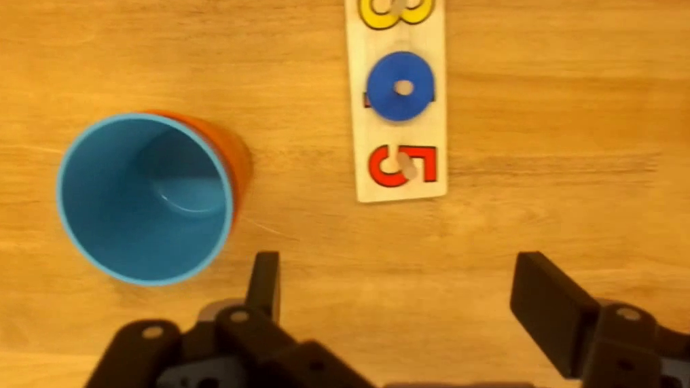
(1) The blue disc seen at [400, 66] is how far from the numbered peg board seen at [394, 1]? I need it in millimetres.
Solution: 37
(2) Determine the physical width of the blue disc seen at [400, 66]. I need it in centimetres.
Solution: 3.6
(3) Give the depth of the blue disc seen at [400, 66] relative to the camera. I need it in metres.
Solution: 0.275
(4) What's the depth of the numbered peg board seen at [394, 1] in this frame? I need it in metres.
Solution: 0.276
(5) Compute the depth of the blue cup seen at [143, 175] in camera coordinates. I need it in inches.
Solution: 12.2
